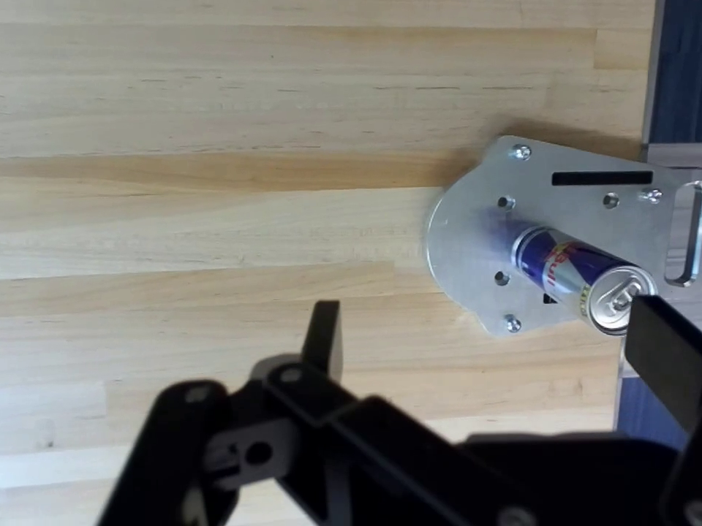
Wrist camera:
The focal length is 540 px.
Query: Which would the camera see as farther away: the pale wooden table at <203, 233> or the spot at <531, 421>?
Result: spot at <531, 421>
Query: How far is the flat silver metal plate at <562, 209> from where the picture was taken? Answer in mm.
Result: 472
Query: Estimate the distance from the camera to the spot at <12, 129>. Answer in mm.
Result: 438
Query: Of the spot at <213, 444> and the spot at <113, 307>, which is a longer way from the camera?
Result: spot at <113, 307>
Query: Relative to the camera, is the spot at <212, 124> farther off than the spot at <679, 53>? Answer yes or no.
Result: No.
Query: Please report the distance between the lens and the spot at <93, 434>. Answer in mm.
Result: 512
